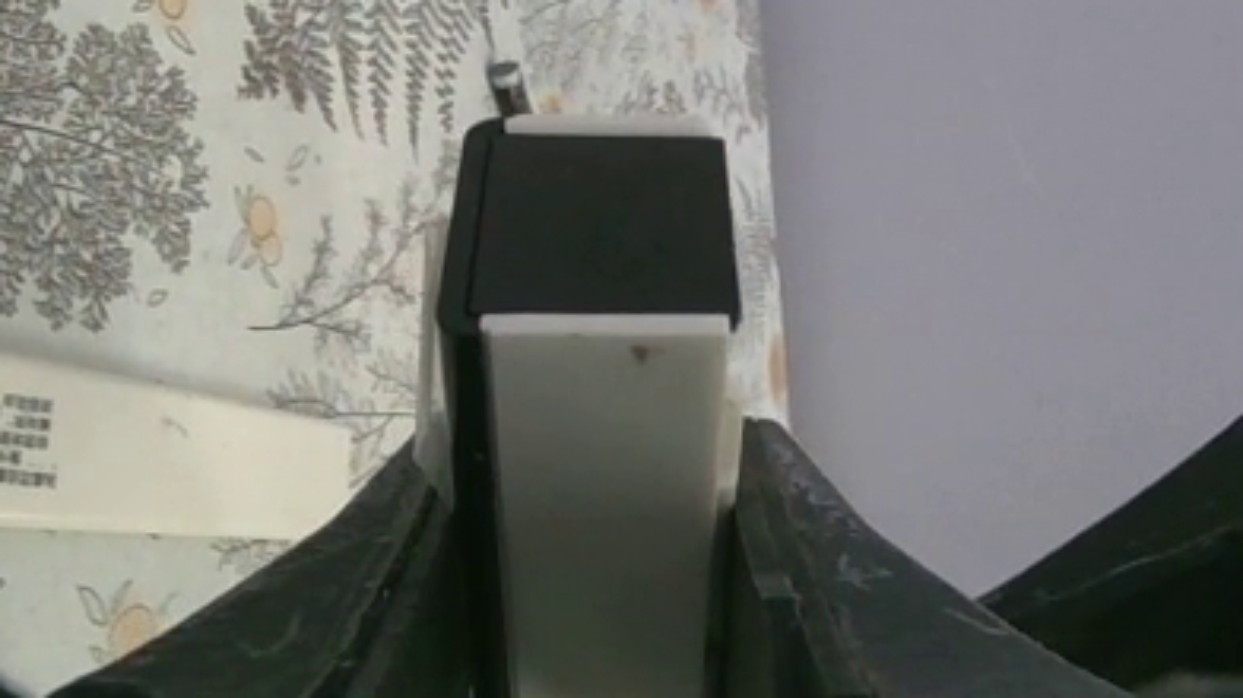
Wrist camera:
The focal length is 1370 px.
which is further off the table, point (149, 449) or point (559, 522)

point (559, 522)

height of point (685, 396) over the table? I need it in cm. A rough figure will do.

15

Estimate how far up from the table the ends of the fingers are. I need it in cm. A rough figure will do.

13

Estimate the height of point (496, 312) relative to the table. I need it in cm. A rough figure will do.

13

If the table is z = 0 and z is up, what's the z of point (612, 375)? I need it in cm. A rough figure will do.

14

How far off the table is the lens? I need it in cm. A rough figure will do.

18

